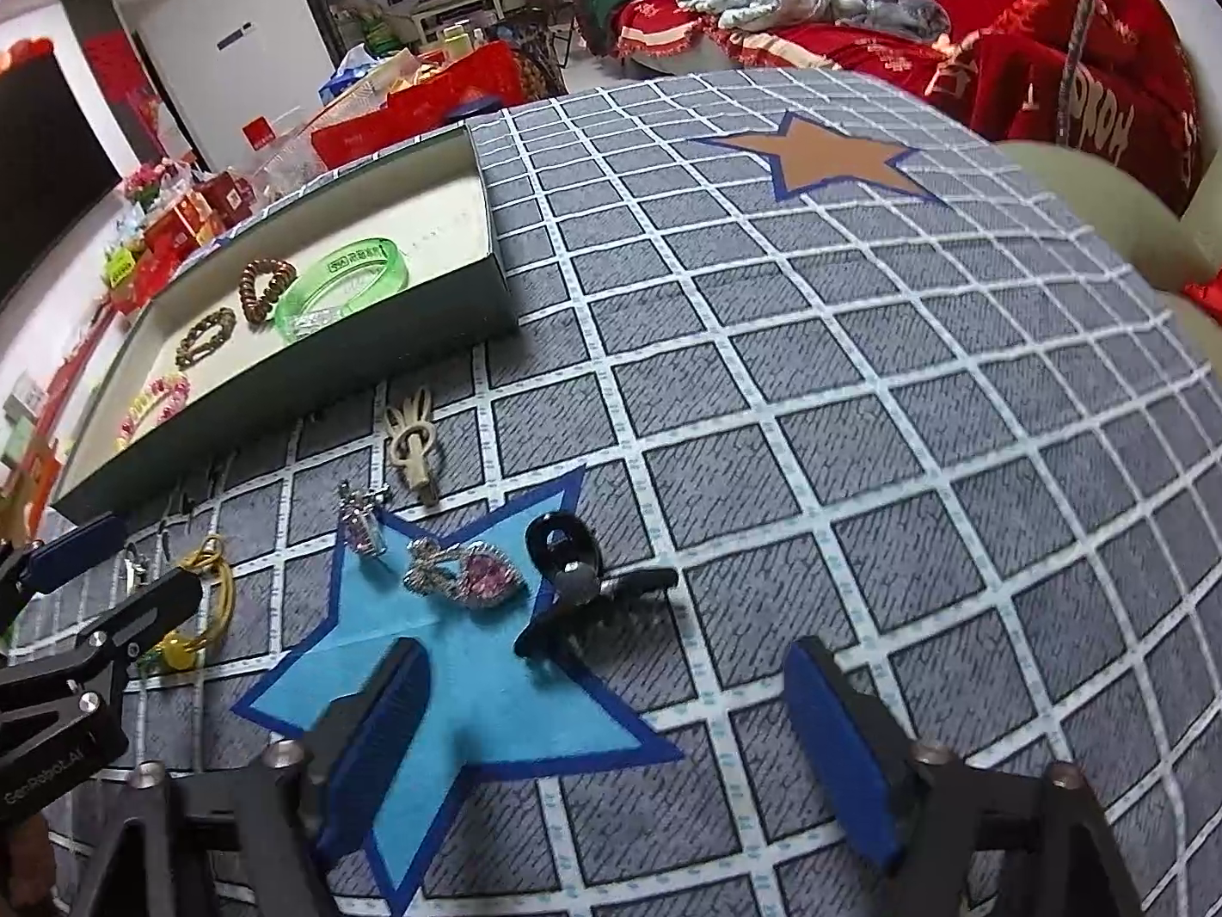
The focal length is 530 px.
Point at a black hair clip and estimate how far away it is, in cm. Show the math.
Position in the image: (564, 550)
Edge pixels: (542, 516), (600, 620)
Span in pixels = √((600 - 542)² + (620 - 516)²) = 119 px
Actual span ≈ 2.8 cm
Depth = focal length · actual span / span in pixels = 530 · 2.8 / 119 = 12.5 cm
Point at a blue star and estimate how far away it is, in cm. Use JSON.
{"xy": [501, 716], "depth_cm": 12.5}
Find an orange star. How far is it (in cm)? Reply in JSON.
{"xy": [807, 154], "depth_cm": 25.0}
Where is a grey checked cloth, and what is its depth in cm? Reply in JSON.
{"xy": [927, 437], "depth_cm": 14.3}
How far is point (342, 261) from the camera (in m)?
0.245
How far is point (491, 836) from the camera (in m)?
0.109
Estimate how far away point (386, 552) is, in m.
0.156
